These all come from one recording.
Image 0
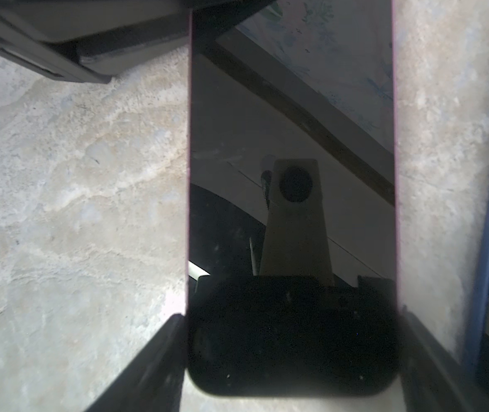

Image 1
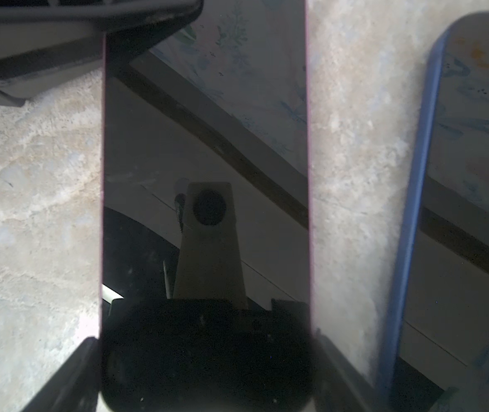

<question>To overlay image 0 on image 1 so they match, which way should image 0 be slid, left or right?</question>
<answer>left</answer>
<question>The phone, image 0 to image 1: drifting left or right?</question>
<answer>left</answer>
